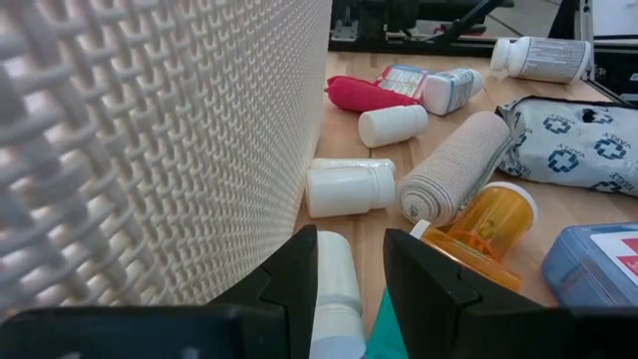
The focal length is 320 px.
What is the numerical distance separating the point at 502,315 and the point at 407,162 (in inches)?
11.45

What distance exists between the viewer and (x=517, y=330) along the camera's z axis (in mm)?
44

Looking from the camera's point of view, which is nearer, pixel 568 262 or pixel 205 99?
pixel 205 99

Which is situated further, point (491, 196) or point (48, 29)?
point (491, 196)

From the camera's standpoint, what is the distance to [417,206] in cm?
24.3

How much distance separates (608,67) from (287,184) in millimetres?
626

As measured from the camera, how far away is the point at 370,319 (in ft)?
0.622

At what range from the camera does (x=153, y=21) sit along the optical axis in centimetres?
6.7

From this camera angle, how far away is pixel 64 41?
0.165ft

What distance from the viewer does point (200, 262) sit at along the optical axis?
4.02 inches

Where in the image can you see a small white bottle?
(335, 284)

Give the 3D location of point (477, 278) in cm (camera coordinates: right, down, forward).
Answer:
(3.3, 2.0, 6.9)

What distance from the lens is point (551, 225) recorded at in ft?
0.846

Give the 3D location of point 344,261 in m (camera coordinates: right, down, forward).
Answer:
(0.014, 0.048, 0.199)

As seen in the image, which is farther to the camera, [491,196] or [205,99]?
[491,196]

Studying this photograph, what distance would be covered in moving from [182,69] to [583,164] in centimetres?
33.6

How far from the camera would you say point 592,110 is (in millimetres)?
314

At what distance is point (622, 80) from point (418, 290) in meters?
0.688
